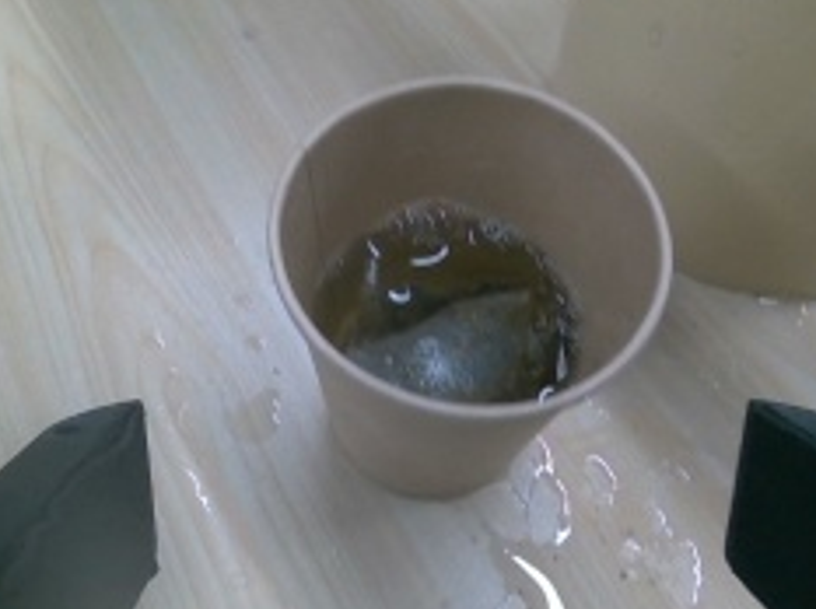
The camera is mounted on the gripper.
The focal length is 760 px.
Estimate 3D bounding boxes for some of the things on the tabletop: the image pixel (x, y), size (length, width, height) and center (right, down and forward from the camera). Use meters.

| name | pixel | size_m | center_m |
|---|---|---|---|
| beige paper cup | [523, 155] | [0.073, 0.072, 0.080] | [0.008, 0.007, 0.178] |

